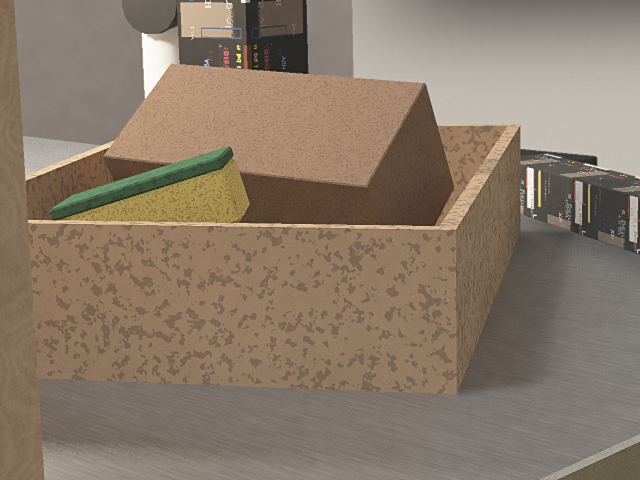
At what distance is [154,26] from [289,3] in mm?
223

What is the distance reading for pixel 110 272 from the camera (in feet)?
2.25

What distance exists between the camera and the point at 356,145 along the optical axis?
0.82 metres

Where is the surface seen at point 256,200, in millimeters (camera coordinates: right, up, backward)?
(-36, 22, -843)

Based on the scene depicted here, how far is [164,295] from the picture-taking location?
2.241ft

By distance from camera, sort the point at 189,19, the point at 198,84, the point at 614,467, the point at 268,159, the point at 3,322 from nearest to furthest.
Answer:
1. the point at 3,322
2. the point at 614,467
3. the point at 268,159
4. the point at 198,84
5. the point at 189,19

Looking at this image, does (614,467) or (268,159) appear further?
(268,159)

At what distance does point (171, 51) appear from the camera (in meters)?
1.33

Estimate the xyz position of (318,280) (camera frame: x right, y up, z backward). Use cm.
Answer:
(-0.1, -1.8, -66.6)

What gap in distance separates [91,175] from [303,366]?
29.2cm

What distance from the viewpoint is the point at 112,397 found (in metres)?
0.67

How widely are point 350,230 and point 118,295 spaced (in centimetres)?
11.5

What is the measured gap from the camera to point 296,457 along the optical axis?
587mm

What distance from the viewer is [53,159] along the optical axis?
144.3 cm

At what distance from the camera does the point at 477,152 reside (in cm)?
101.5

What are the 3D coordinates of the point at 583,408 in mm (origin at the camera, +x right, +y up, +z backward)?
(114, -73, -640)

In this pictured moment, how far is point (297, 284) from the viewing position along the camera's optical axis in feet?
2.19

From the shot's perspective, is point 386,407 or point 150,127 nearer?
point 386,407

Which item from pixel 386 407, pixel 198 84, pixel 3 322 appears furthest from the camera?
pixel 198 84

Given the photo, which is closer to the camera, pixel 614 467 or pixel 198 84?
pixel 614 467

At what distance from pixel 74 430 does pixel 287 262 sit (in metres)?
0.12

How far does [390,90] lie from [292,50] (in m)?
0.30

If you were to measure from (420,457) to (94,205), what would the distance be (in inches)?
8.80
